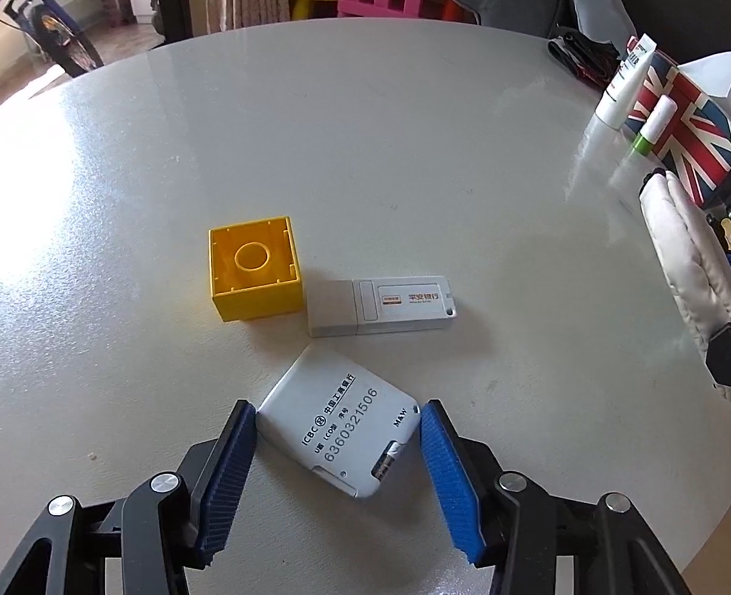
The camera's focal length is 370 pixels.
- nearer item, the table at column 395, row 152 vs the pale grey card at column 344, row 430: The pale grey card
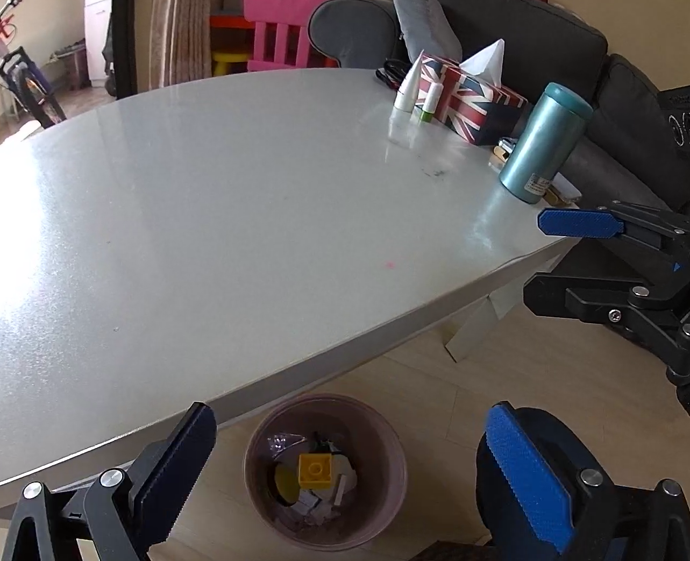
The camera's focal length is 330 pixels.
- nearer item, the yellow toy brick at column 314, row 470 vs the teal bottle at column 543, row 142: The teal bottle
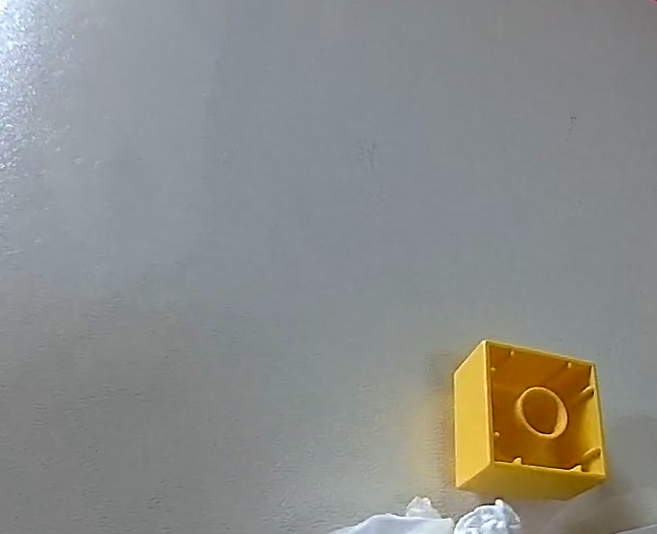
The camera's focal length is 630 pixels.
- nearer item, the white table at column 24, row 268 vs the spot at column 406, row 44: The white table at column 24, row 268
